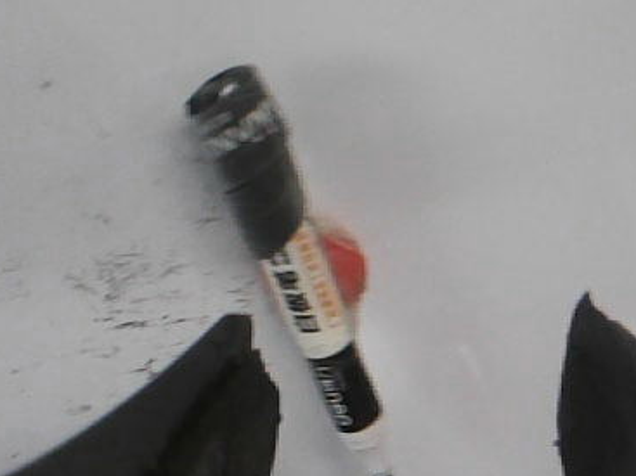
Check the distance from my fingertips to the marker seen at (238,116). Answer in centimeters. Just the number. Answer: 10.7
